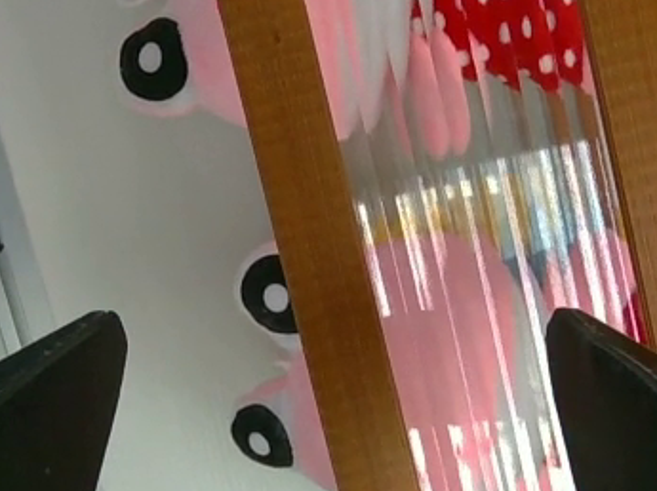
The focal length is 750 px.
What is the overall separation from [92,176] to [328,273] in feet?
1.073

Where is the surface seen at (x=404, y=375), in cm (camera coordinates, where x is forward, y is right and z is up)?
(23.5, 2.4, -4.1)

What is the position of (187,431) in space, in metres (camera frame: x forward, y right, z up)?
(0.480, -0.091, -0.119)

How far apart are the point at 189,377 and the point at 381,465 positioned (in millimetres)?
314

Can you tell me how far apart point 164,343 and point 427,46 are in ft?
0.993

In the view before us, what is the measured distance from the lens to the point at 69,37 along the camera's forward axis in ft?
1.492

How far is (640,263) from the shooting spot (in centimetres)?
18.1

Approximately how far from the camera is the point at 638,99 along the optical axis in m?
0.176

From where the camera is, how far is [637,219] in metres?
0.179

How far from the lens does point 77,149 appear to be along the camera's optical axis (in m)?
0.461

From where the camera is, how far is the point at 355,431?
0.180 meters

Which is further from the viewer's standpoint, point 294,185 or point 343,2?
point 343,2

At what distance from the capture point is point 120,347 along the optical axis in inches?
5.94

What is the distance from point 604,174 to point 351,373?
3.12 inches

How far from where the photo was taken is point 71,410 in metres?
0.121

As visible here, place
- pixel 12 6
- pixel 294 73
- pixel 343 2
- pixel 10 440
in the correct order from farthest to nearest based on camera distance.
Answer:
pixel 12 6 → pixel 343 2 → pixel 294 73 → pixel 10 440

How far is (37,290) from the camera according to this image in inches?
19.10

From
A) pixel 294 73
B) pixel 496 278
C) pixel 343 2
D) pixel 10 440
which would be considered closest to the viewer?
pixel 10 440

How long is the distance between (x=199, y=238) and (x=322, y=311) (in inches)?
11.94

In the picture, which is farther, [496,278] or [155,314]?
[155,314]

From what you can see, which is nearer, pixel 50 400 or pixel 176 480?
pixel 50 400

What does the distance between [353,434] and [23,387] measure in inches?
3.70

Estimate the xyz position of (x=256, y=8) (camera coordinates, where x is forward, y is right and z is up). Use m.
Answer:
(0.167, -0.016, 0.054)
